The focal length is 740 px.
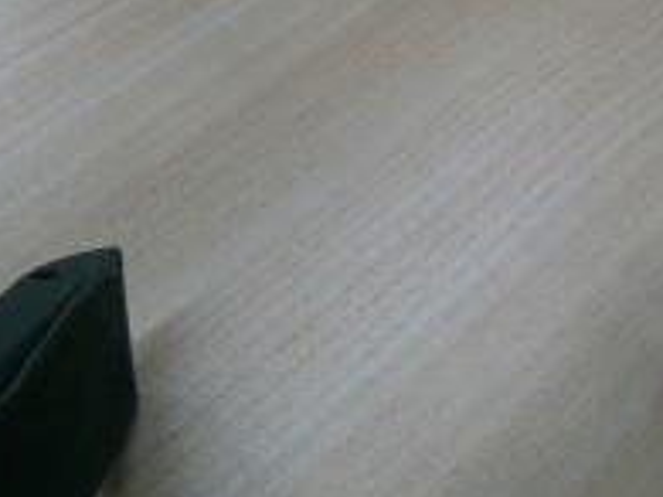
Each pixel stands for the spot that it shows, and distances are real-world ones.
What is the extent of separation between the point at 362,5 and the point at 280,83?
2.4 cm

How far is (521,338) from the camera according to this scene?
107 millimetres

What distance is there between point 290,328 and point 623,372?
0.159 feet

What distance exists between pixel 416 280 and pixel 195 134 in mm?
45

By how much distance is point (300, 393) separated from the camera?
0.343 feet

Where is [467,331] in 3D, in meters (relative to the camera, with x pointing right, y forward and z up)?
(0.020, 0.108, -0.012)

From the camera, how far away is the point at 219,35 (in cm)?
13.5

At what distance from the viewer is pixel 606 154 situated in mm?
122

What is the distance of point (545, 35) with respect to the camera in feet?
0.440

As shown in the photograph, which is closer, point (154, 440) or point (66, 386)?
point (66, 386)

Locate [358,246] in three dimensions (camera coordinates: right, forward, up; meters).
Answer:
(0.004, 0.115, 0.000)

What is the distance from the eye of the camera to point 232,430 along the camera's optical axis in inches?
4.04

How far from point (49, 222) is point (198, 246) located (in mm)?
25

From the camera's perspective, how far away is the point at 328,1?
0.139 m

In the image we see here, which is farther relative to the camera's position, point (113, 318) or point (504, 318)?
point (504, 318)

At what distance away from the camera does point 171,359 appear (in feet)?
0.353

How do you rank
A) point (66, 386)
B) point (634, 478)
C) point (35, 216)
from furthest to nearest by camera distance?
point (35, 216), point (634, 478), point (66, 386)

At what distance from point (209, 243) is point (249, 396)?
2.5 cm

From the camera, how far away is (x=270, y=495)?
0.323 feet

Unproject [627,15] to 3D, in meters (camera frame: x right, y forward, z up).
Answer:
(0.056, 0.136, 0.044)

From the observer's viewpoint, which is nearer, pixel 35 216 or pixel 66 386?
pixel 66 386

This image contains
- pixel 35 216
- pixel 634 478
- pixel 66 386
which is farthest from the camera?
pixel 35 216

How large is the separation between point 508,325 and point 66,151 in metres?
0.077
